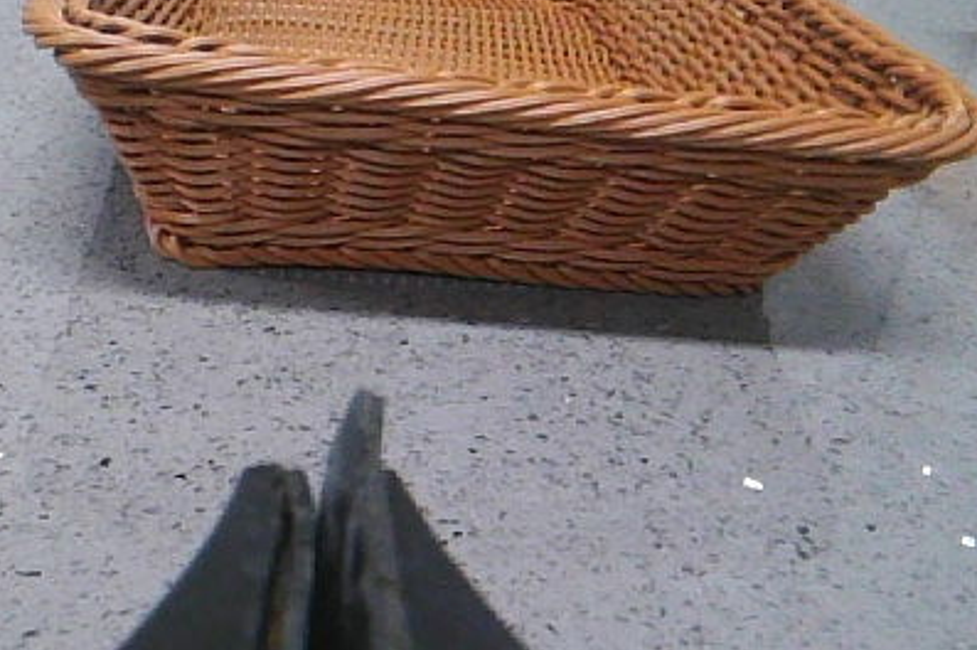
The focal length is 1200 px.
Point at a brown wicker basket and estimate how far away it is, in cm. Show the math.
Pixel: (478, 176)
Endpoints: (38, 42), (969, 94)
Apparent size = √((969 − 38)² + (94 − 42)²) = 932 px
True size ≈ 23.2 cm
Distance = focal length × true size ÷ apparent size = 1200 × 23.2 ÷ 932 = 29.9 cm
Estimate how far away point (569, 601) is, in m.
0.22
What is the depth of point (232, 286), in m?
0.32
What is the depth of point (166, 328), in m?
0.29
